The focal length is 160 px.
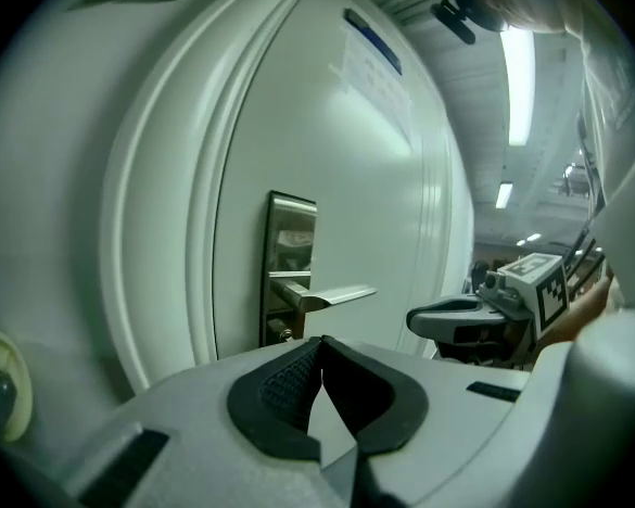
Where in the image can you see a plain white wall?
(50, 197)

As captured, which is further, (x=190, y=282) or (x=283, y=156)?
(x=283, y=156)

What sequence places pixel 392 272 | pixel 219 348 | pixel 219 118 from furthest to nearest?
pixel 392 272 → pixel 219 348 → pixel 219 118

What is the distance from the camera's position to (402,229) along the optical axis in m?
0.42

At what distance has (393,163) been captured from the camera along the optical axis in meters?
0.36

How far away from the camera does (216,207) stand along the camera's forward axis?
16.0 centimetres

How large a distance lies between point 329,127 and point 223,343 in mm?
360

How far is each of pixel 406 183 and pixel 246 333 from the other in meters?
0.51

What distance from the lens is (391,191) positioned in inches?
14.35

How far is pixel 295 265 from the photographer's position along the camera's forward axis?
220 millimetres

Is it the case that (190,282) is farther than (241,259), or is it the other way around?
(241,259)

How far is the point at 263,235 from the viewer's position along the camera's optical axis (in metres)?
0.20

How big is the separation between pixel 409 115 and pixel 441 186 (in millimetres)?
372

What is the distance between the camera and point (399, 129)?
37.3cm

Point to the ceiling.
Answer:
[473,97]

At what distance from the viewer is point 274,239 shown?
0.20 metres

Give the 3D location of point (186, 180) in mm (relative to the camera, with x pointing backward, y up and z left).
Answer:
(-129, 73, 129)

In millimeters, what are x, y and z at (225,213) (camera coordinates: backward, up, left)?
(-167, 46, 103)

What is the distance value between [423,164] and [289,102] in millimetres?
525
